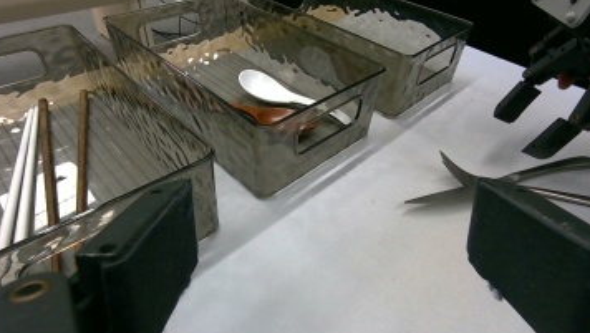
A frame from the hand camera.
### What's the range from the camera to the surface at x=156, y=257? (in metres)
0.08 metres.

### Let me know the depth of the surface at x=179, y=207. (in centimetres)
9 centimetres.

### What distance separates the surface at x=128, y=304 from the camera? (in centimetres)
7 centimetres.

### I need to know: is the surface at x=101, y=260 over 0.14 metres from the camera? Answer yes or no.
No.

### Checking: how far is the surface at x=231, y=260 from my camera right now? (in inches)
10 inches.

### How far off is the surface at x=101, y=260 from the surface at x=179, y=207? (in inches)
1 inch.

